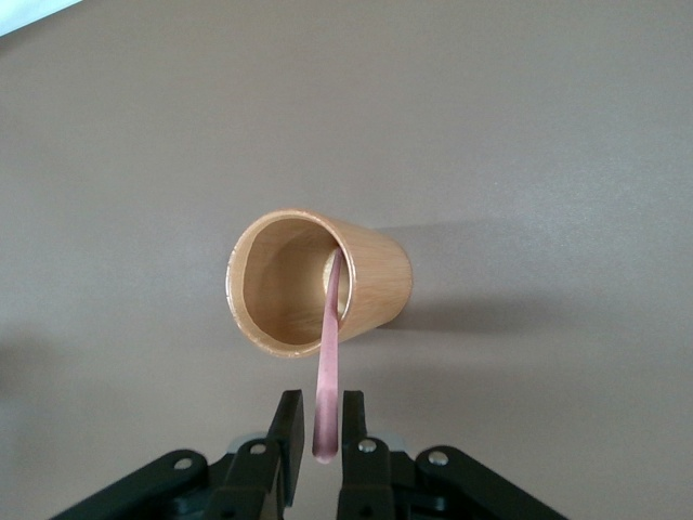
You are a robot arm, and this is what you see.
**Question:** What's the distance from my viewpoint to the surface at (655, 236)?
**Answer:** 27.8 centimetres.

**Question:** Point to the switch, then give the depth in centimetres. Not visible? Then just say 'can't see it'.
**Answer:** can't see it

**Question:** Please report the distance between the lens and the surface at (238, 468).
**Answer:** 10.8 centimetres.

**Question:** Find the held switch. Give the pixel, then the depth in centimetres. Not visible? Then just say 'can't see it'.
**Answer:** can't see it

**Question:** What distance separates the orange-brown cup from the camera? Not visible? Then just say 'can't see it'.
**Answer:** 24.5 centimetres.

